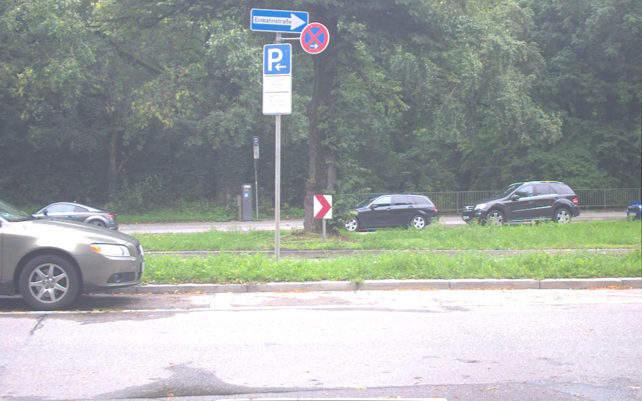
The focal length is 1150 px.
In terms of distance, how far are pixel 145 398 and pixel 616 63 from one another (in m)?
58.1

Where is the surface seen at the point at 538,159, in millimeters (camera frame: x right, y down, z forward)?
(10875, -1819, 56814)

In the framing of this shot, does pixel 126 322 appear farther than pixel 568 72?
No

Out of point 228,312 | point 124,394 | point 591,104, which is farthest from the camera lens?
point 591,104

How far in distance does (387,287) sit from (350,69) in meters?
11.1

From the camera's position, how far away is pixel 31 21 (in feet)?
164

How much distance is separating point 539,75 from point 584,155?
4.51 meters

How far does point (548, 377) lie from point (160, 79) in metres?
47.8

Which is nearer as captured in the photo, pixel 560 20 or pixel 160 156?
pixel 160 156

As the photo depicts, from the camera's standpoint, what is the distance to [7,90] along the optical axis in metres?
45.0

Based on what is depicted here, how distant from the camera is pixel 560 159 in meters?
56.3

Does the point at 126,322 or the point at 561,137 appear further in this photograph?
the point at 561,137

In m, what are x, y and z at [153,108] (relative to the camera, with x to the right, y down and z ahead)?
(-6.69, -3.55, 46.32)

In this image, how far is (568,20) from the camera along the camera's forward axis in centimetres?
6057

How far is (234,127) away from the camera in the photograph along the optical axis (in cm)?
4779

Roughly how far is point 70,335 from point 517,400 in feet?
17.3

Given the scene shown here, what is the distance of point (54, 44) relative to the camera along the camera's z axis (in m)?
47.6

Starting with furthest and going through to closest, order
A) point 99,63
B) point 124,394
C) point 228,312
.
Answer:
point 99,63, point 228,312, point 124,394

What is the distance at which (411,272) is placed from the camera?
1536 cm

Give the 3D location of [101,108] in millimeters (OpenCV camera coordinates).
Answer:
(-10243, -4115, 53894)

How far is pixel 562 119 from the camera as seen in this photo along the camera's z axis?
56576mm

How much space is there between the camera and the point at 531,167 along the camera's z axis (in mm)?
57096

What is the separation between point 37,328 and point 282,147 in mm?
40375
